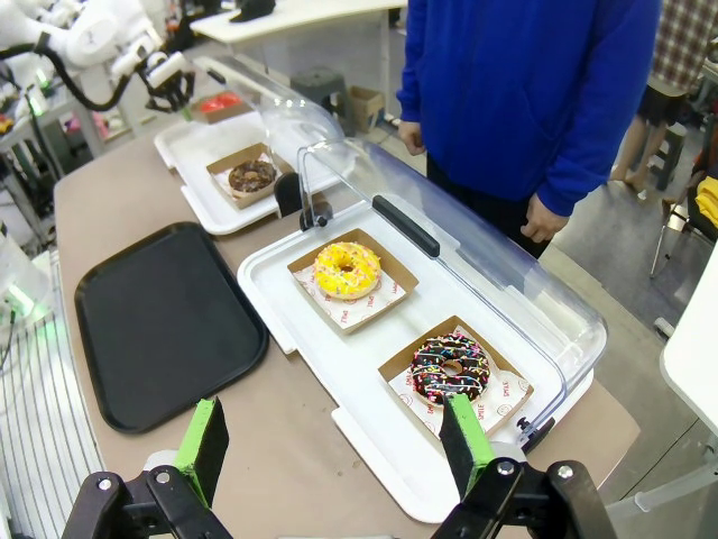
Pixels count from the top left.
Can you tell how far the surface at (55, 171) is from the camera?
Close to 74.0 inches.

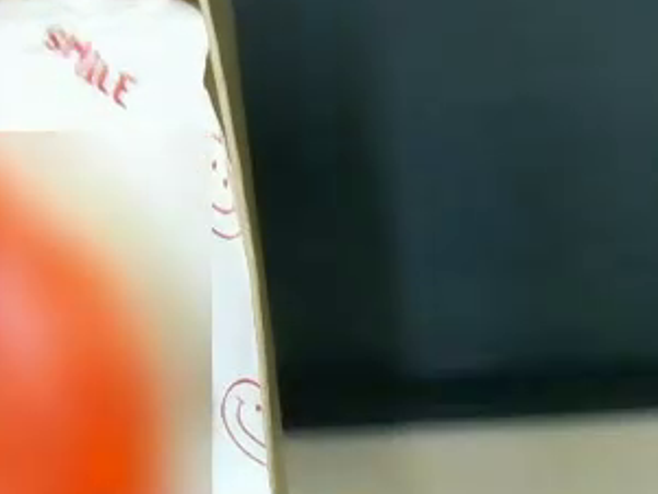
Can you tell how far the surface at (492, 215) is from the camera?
Close to 8.7 inches.

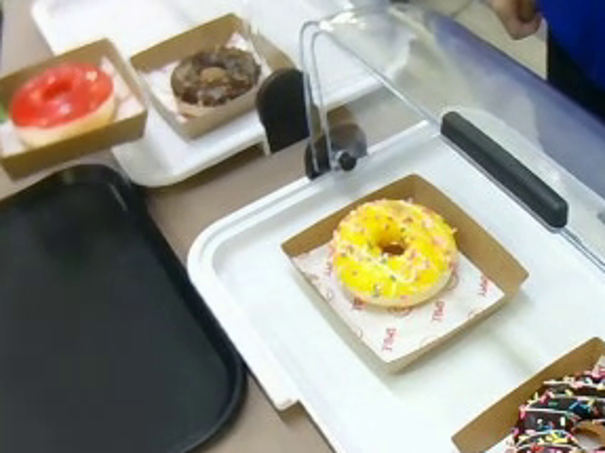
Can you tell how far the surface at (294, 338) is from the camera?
Close to 21.8 inches.

